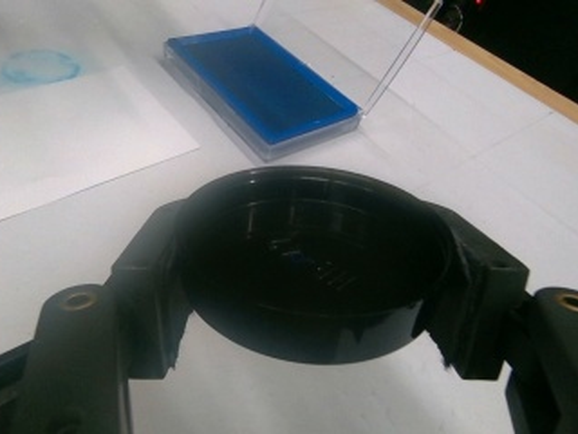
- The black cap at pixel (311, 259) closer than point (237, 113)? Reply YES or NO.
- YES
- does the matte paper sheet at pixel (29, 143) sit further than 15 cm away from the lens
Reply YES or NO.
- YES
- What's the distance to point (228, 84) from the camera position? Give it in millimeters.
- roughly 273 mm
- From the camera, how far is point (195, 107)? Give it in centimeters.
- roughly 27.3 cm
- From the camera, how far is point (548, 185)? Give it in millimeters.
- roughly 302 mm
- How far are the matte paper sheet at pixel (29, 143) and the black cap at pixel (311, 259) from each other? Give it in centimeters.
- roughly 19.5 cm
